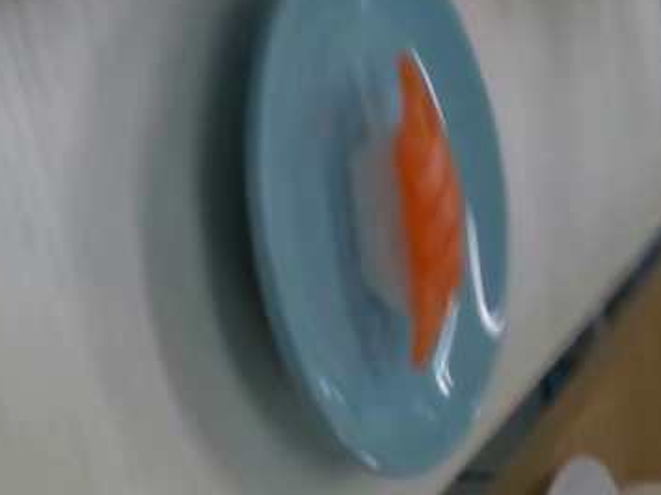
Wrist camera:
Query: Estimate depth: point (10, 466). (Unit: cm) Just the number.
Result: 26.1
Query: Distance between point (298, 475) and point (129, 69) please
(Unit: cm) Just the number.
Result: 12.6
Query: Of point (229, 80) and point (13, 77), which lies nearer to the camera?
Result: point (13, 77)
Query: Between point (298, 475) and point (34, 395), what's closest to the camera?
Result: point (34, 395)
Query: How far does point (34, 395) sit from point (0, 432) in cm? Just the number.
Result: 1.2
